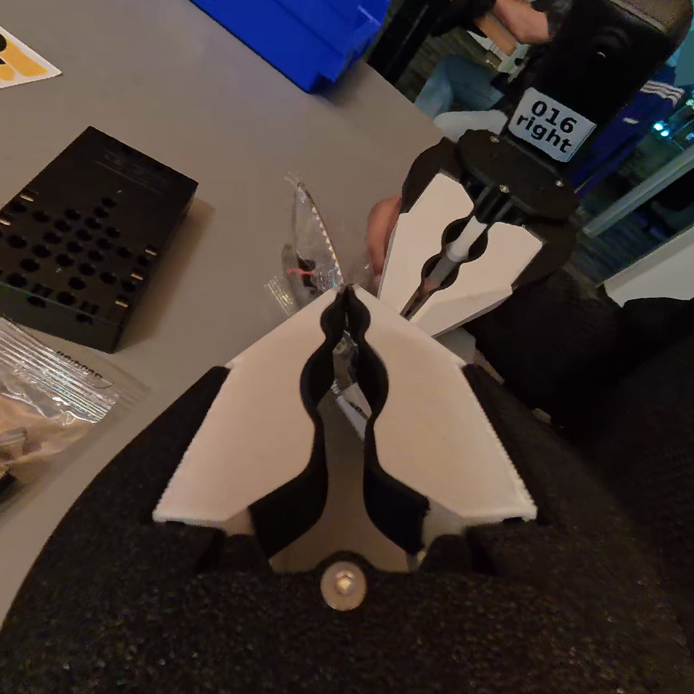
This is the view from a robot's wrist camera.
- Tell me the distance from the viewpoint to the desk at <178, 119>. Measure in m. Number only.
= 0.275
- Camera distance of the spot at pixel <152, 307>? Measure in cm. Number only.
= 19.6
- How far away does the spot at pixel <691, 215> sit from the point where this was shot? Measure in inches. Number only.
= 153.3
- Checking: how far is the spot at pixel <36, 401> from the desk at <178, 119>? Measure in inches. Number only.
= 8.7
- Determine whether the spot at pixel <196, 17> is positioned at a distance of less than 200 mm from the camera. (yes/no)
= no
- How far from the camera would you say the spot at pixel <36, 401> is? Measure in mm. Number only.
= 145
